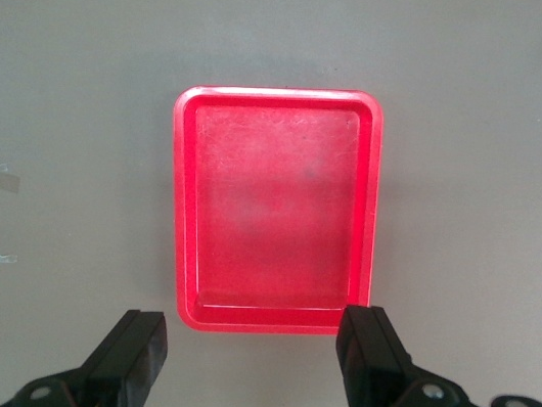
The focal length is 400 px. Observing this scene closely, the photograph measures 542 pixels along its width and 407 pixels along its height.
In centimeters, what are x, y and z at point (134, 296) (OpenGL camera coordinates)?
(-19.8, -13.4, -58.2)

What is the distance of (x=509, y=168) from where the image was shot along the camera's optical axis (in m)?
0.527

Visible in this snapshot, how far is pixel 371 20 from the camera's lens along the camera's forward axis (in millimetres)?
493

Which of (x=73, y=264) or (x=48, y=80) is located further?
(x=73, y=264)

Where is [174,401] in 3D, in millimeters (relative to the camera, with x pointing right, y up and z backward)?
(-148, -304, -617)

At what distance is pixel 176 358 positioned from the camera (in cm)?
60.1

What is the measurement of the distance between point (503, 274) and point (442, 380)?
1.687 ft

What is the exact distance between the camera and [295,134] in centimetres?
52.5

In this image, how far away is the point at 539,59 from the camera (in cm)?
49.6

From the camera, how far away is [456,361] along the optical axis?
1.938 ft

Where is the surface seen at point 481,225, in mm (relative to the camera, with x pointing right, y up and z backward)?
(294, -31, -546)

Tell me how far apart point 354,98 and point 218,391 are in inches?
18.60

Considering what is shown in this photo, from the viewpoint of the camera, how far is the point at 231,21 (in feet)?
1.634

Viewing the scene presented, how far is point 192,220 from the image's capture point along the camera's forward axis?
545mm

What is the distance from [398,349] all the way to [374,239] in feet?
1.334

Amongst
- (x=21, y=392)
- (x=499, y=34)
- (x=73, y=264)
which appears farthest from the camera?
(x=73, y=264)

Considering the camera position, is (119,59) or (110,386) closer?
(110,386)

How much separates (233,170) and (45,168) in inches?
10.19

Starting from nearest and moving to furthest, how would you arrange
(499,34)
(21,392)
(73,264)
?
(21,392), (499,34), (73,264)

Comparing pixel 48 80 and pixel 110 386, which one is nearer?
pixel 110 386

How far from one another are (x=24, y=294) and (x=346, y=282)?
46.9 centimetres

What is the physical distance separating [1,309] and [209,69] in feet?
1.525

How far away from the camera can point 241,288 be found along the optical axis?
57.4cm
